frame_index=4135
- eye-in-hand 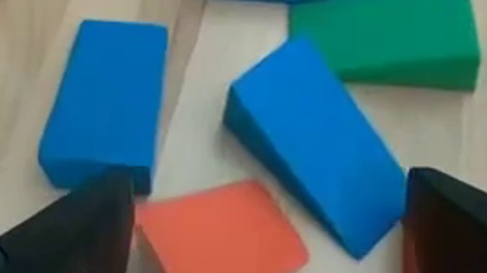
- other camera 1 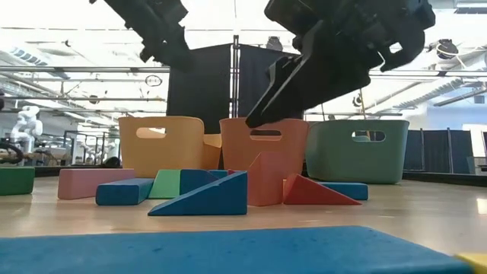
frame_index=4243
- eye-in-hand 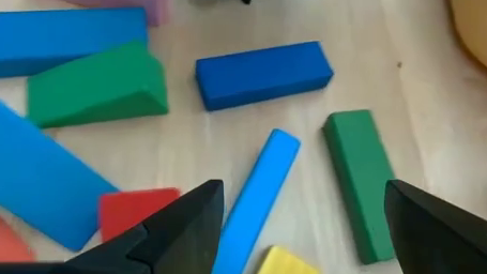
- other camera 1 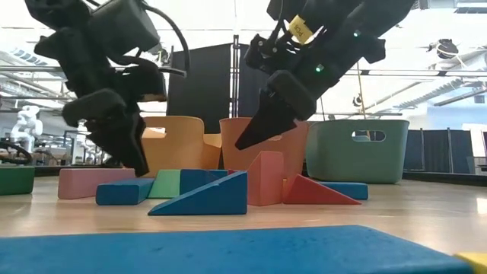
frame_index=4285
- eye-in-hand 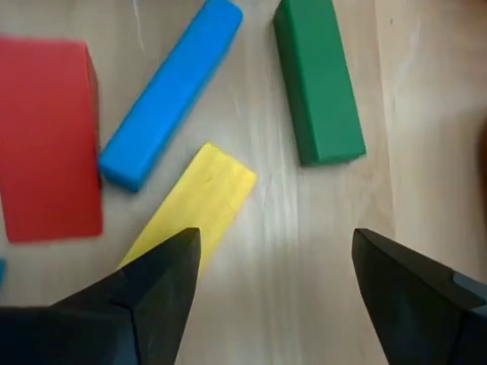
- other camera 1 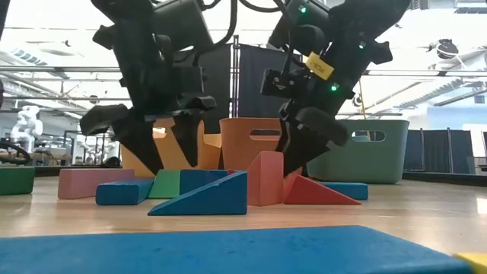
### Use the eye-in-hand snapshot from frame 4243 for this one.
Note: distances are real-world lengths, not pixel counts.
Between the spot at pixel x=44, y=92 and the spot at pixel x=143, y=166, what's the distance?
2 inches

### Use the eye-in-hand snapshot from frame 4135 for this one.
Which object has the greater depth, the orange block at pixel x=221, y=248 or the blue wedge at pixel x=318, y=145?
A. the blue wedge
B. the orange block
A.

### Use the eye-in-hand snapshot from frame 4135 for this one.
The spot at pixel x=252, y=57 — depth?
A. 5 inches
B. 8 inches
B.

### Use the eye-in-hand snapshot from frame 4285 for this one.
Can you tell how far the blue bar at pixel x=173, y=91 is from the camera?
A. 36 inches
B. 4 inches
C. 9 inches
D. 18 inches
B.

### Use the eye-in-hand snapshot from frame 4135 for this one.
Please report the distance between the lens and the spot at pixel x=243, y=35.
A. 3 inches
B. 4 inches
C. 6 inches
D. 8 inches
D.

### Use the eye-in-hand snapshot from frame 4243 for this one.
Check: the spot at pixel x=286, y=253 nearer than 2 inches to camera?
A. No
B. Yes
A.

